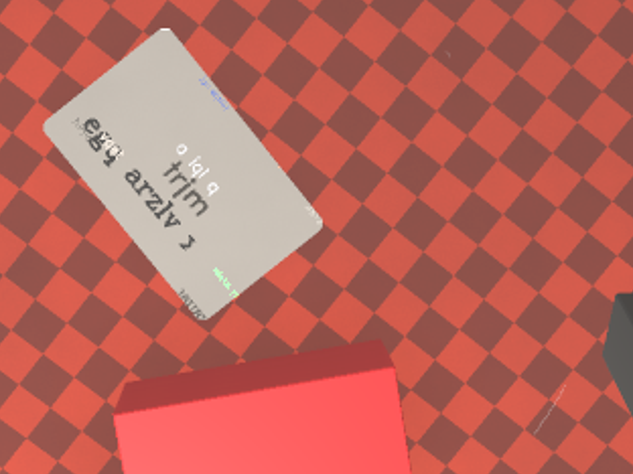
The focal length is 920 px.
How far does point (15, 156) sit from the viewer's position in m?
0.300

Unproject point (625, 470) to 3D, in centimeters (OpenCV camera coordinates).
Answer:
(10.7, 8.1, 33.5)

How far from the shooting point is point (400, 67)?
1.001 feet

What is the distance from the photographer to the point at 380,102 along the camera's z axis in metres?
0.307

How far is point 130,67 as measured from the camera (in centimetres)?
29.7

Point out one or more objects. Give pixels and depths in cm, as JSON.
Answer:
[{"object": "card", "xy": [183, 175], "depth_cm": 30.5}, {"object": "block", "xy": [262, 444], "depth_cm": 29.1}]

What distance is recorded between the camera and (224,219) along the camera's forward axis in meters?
0.308

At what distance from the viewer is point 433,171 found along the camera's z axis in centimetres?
31.2

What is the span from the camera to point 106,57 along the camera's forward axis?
0.297 m

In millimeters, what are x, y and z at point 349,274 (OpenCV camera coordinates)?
(11, 12, 316)

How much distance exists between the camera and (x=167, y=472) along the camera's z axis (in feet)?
0.952
